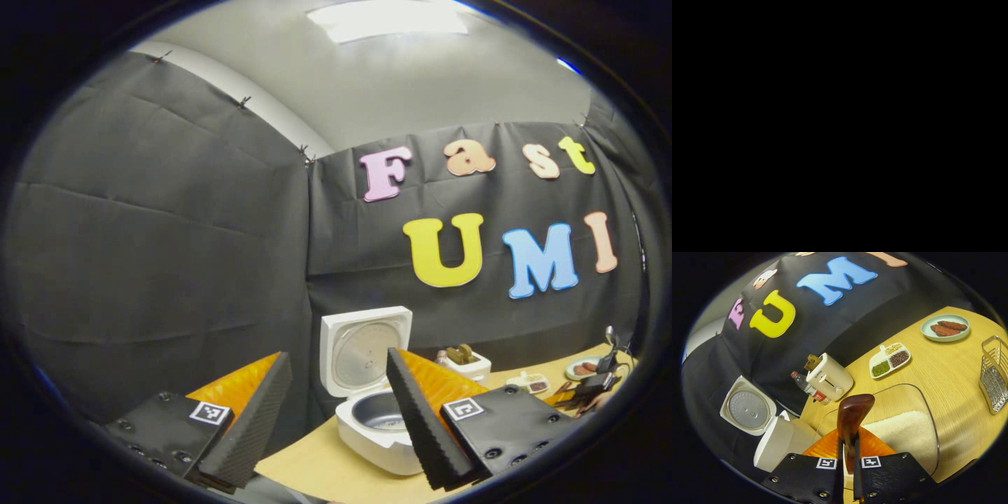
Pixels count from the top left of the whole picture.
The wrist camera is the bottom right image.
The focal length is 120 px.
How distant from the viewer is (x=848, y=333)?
0.53 m

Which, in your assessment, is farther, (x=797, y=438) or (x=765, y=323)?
(x=765, y=323)

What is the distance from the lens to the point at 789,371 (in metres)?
0.71

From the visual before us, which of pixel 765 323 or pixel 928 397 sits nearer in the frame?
pixel 928 397

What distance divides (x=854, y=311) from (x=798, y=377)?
1.394 ft

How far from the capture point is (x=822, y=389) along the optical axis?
43.8 centimetres

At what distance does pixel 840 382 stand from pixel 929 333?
406mm

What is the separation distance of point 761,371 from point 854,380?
716 millimetres

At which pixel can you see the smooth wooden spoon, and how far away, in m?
[852,416], 0.086 m

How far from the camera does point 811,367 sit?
1.475 ft

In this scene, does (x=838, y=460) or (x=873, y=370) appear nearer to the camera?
(x=838, y=460)

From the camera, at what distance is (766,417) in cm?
39.0

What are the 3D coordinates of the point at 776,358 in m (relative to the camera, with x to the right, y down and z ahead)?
(-0.427, -0.150, 0.658)

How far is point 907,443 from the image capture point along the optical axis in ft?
0.50

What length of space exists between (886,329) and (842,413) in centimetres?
53.7

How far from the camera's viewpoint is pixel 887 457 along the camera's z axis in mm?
60

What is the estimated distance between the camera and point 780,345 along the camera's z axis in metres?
0.60

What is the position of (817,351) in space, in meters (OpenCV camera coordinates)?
(-0.127, -0.171, 0.612)
